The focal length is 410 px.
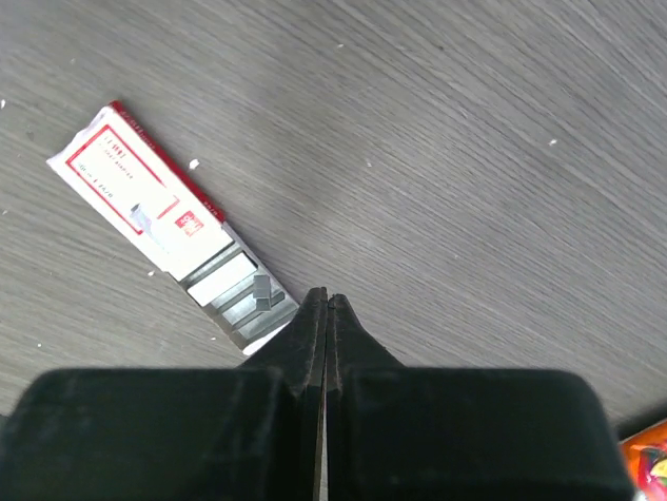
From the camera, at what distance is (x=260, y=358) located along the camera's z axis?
0.284 ft

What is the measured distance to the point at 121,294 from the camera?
214 millimetres

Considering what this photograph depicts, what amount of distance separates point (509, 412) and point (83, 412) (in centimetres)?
3.4

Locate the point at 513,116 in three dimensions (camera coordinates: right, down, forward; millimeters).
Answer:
(85, -63, 194)

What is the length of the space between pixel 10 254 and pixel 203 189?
10.2cm

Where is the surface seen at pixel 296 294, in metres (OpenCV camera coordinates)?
(-0.020, 0.024, 0.223)

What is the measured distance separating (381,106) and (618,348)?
215 millimetres

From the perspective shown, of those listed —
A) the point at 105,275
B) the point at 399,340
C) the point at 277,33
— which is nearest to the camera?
the point at 277,33

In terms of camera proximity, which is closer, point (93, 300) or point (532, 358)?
point (93, 300)

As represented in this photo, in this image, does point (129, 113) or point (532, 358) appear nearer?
point (129, 113)

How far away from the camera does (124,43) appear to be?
6.62 inches

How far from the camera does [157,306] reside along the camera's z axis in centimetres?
21.8

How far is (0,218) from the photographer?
7.58 inches

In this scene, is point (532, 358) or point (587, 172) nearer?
point (587, 172)

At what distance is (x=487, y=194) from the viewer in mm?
209

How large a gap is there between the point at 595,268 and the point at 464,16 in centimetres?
15.5

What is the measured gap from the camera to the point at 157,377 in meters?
0.034

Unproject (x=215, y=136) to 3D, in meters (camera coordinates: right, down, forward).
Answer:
(-0.053, -0.051, 0.186)

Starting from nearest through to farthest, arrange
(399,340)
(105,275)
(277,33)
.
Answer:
(277,33), (105,275), (399,340)

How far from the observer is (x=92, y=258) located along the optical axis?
0.670ft

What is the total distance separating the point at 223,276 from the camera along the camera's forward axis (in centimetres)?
20.4

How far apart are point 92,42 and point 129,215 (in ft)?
0.235

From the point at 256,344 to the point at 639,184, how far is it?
0.726ft
